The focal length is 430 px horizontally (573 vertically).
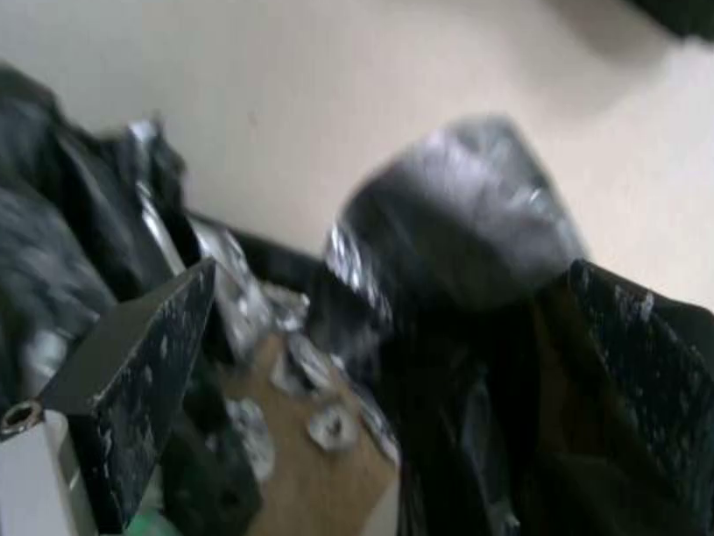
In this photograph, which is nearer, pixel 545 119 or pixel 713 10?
pixel 713 10

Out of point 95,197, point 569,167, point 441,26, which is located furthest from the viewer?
point 569,167

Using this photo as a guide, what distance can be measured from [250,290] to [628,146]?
1.400 ft

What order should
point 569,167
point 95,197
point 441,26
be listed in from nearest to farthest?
1. point 95,197
2. point 441,26
3. point 569,167

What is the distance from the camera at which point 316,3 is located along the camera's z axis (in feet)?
1.243

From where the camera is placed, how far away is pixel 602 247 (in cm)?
54.3

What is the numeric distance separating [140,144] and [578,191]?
0.458m

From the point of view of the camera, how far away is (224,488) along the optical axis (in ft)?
1.004

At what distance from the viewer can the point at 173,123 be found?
1.427 feet

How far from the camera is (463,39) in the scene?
40.0 centimetres

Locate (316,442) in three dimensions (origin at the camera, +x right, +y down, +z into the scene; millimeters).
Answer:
(-45, 142, 466)

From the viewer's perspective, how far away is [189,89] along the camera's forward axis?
0.417 m

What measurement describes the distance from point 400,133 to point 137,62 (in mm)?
262

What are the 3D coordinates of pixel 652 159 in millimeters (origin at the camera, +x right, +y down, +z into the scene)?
(330, -91, 479)

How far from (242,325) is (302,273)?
12.4 centimetres

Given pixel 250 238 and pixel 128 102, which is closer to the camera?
pixel 128 102

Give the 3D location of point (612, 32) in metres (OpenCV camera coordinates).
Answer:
(0.240, -0.165, 0.400)

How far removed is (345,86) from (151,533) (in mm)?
323

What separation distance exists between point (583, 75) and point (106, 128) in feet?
1.586

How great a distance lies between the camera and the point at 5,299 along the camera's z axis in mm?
214

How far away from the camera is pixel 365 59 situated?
16.03 inches

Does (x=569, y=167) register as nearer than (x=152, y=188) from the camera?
No

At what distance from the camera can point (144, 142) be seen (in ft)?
1.132
